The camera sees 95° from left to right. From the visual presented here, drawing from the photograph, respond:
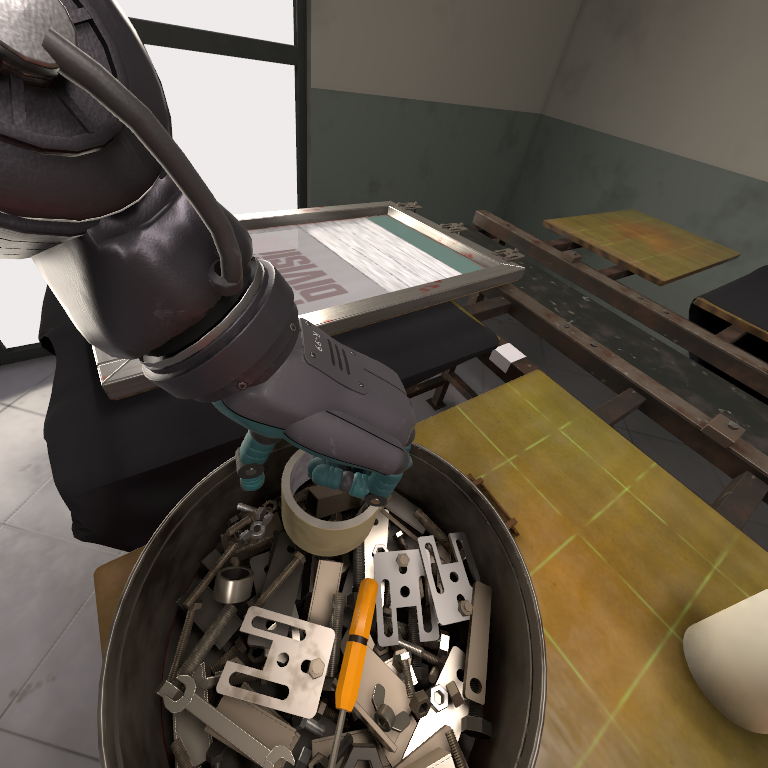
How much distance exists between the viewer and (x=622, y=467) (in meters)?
0.44

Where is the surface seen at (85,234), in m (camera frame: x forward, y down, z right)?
(0.087, -0.037, -0.074)

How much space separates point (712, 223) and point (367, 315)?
218.9 cm

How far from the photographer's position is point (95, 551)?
112.9 centimetres

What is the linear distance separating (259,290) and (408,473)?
24.5 centimetres

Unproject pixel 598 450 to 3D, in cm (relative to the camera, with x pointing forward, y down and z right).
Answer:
(45.8, 8.7, 28.0)

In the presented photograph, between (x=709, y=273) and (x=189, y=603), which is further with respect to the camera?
(x=709, y=273)

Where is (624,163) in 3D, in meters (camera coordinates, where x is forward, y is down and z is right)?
(1.978, -1.243, 1.356)

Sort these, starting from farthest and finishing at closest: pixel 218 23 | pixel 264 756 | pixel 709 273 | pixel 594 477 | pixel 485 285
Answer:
pixel 709 273 → pixel 218 23 → pixel 485 285 → pixel 594 477 → pixel 264 756

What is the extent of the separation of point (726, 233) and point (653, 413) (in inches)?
73.41

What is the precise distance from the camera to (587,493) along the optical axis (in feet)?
1.34

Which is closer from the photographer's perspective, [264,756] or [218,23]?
[264,756]

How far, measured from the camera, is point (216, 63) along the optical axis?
135.4 centimetres

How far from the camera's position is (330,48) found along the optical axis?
4.765 feet

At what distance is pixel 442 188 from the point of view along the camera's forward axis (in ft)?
7.31

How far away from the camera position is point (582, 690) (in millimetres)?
276

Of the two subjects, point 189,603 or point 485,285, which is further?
point 485,285

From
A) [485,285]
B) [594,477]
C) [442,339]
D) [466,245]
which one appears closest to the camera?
[594,477]

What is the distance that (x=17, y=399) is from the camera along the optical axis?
1474 millimetres

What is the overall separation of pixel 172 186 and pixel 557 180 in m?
2.81

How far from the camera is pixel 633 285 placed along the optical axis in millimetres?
2120

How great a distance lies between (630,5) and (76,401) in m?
2.85

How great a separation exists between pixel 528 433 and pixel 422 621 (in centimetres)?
27.7
